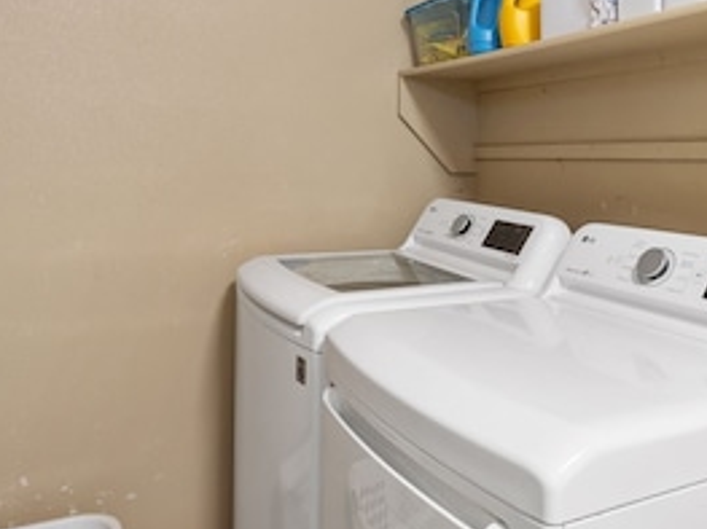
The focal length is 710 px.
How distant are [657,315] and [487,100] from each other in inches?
48.5

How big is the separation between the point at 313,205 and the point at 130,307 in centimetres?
58

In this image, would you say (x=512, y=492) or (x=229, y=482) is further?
(x=229, y=482)

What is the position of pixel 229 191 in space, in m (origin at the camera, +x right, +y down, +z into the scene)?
(-0.34, -0.22, 2.11)

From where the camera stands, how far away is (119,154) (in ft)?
6.55

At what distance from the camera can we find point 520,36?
1.66 m

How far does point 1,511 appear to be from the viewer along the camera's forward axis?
2.05 meters

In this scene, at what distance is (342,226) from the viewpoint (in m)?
2.25

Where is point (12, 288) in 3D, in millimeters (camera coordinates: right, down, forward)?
(-851, 43, 1964)

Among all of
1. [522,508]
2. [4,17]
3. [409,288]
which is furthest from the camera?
[4,17]

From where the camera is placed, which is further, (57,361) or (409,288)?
(57,361)

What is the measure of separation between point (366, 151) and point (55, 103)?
881 mm

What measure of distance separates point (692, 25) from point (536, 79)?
30.5 inches

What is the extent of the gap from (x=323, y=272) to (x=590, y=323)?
2.44ft

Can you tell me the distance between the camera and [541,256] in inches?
61.2

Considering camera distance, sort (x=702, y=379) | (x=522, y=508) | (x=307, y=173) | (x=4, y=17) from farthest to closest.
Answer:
1. (x=307, y=173)
2. (x=4, y=17)
3. (x=702, y=379)
4. (x=522, y=508)

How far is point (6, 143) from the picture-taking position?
1899mm

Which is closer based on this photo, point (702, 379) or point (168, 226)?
point (702, 379)

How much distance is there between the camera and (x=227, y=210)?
212 cm

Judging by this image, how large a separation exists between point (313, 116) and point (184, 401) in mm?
897

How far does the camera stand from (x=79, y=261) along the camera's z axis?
6.59ft

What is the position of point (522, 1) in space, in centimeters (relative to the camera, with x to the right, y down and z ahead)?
(42, -66, 166)

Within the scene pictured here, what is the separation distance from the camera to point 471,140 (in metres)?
2.38
